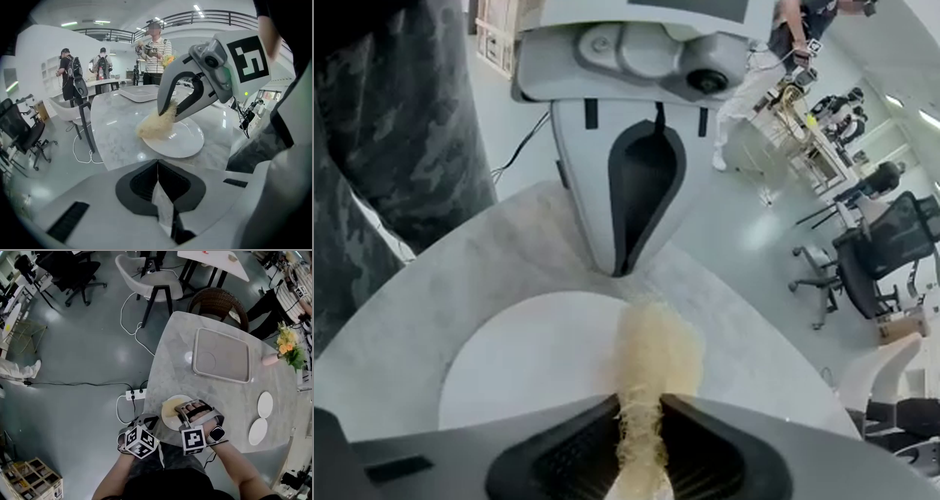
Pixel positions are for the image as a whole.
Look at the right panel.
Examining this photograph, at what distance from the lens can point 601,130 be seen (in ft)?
0.291

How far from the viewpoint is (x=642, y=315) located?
12.5cm

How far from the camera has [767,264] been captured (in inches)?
55.43

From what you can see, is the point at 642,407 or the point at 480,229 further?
the point at 480,229

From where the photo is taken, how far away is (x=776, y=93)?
89.47 inches

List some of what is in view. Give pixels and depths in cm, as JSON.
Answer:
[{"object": "plate", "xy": [518, 356], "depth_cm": 11.6}, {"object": "scrubber", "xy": [651, 362], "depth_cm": 10.8}]

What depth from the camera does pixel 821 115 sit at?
2055 millimetres

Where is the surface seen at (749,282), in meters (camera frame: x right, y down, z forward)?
(0.750, 0.190, 1.271)

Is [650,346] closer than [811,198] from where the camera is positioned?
Yes

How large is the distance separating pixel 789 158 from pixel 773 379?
336.4 cm

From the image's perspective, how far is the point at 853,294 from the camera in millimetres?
1012

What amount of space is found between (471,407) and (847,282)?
1.728 m

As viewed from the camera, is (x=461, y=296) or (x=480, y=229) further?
(x=480, y=229)

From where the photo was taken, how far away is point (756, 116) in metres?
2.571

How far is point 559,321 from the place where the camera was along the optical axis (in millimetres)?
131

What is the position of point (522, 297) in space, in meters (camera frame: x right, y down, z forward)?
(-0.066, 0.029, 0.136)

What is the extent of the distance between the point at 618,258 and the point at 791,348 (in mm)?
221

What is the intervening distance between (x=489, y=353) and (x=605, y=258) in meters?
0.086
